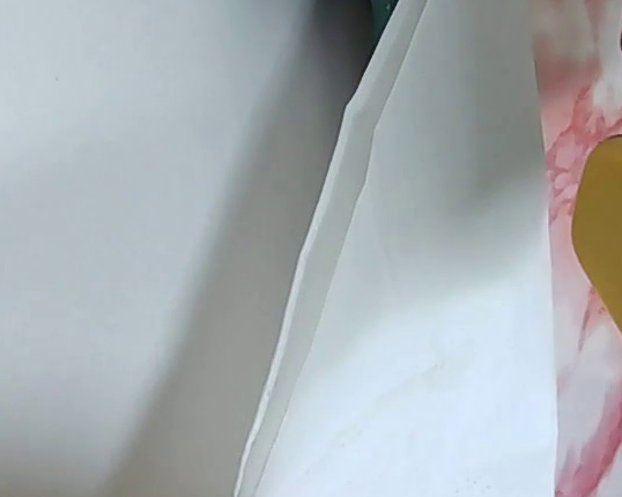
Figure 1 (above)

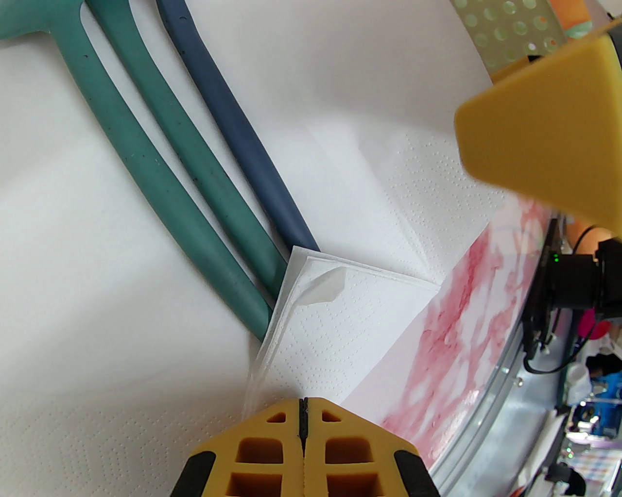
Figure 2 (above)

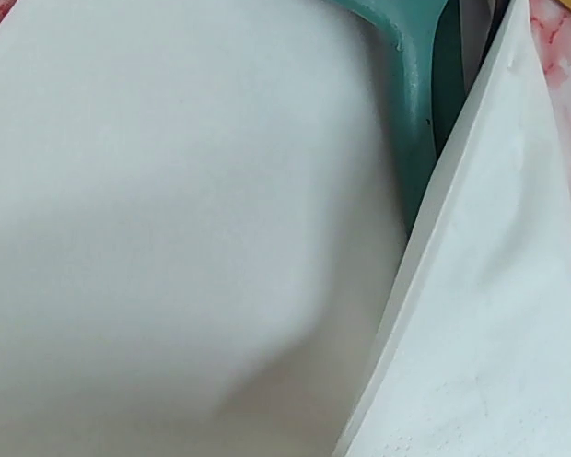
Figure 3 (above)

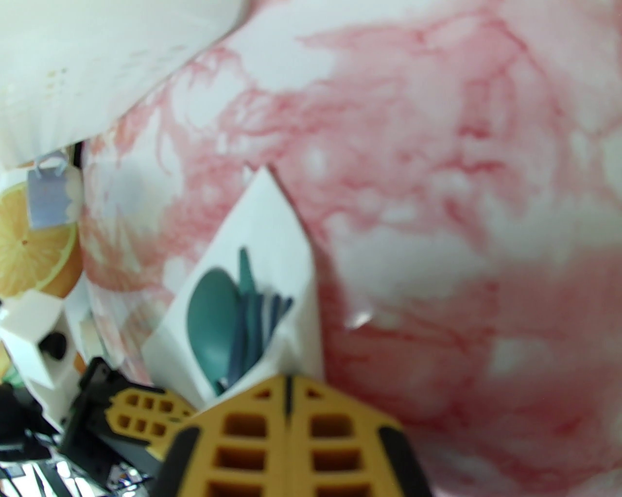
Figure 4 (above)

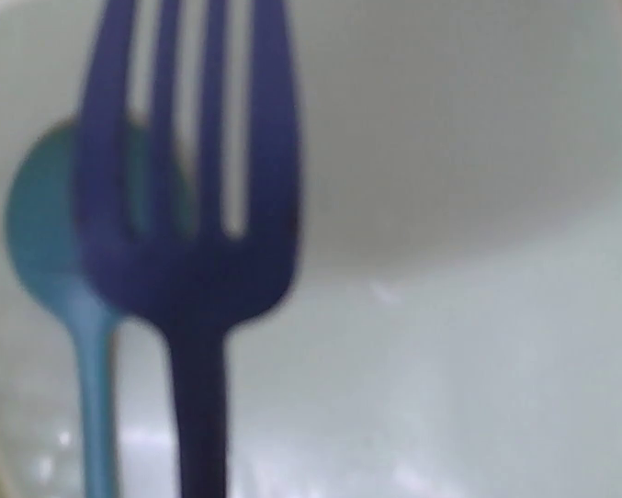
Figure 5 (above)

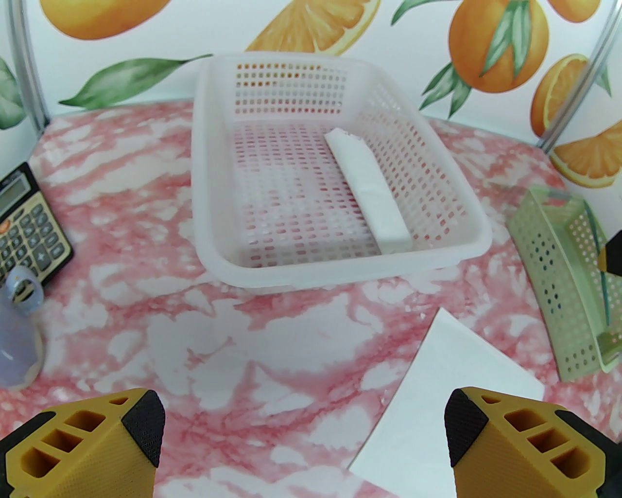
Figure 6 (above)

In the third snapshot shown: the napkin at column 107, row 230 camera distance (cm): 7.5
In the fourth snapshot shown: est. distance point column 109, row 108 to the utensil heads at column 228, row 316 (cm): 13.1
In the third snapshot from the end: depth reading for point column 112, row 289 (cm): 31.1
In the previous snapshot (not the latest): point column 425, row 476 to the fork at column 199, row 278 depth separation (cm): 8.7
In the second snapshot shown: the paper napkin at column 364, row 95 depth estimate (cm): 11.2
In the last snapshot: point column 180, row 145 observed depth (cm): 41.4
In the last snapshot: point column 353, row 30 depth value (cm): 43.8
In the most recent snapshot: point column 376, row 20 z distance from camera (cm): 42.1
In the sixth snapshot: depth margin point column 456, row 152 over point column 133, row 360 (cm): 25.9
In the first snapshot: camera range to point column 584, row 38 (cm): 18.5
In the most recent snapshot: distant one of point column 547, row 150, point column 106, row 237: point column 547, row 150
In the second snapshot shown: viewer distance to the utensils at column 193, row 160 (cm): 7.3
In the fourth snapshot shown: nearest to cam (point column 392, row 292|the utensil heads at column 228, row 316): point column 392, row 292
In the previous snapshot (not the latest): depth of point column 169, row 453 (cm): 14.3
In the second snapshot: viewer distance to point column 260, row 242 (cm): 8.4
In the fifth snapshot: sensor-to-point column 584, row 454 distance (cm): 15.1
